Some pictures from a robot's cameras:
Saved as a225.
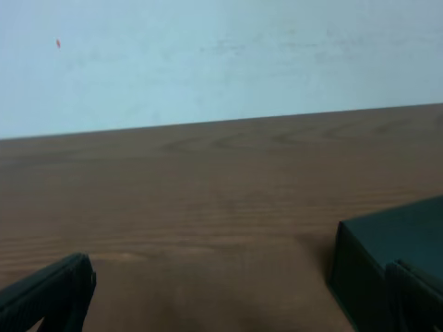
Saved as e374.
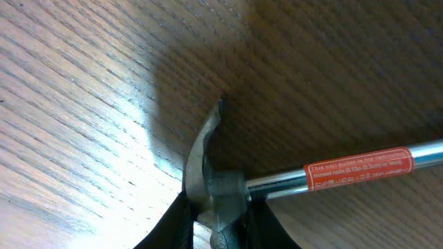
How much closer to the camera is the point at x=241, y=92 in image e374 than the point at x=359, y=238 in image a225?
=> 137 mm
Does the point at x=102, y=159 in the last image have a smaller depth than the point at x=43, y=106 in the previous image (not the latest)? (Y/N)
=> Y
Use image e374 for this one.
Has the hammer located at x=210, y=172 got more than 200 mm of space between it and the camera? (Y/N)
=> N
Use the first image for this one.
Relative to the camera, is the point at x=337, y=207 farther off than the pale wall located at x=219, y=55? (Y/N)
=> N
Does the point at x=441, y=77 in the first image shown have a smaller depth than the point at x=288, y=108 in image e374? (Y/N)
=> N
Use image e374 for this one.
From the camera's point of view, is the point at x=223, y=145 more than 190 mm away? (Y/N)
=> N
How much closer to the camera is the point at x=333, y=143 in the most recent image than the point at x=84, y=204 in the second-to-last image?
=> 318 mm
